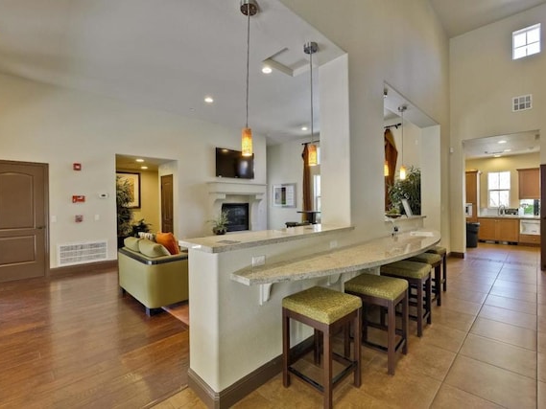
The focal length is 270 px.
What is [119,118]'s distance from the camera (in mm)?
6076

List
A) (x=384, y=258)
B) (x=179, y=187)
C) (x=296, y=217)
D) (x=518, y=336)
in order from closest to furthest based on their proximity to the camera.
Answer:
(x=384, y=258), (x=518, y=336), (x=179, y=187), (x=296, y=217)

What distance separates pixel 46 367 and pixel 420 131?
7189 millimetres

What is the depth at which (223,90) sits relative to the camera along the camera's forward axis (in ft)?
17.9

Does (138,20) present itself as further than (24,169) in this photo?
No

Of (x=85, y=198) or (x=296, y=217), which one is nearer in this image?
(x=85, y=198)

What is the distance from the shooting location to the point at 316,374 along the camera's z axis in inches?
85.1

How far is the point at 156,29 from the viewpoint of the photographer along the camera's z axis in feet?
11.5

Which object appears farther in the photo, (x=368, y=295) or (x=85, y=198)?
(x=85, y=198)

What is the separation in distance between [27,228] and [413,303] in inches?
254

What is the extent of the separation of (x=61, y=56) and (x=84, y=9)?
1482 millimetres

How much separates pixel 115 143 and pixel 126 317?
4184 mm

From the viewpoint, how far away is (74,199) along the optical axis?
553cm

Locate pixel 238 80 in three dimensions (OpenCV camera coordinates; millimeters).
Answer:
(-628, -2283, 5013)

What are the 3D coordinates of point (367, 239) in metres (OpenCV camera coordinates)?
(1.11, 0.42, 3.13)

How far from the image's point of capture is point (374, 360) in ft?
7.61

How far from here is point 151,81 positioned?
5087 mm

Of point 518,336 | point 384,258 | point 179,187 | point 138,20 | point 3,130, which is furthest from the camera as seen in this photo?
point 179,187

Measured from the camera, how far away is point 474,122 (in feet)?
19.2

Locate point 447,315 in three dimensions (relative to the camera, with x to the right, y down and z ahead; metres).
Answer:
(2.08, 1.32, 3.15)

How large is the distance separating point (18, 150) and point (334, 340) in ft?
19.9

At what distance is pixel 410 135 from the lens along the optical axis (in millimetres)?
6883

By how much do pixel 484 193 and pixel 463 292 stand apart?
246 inches
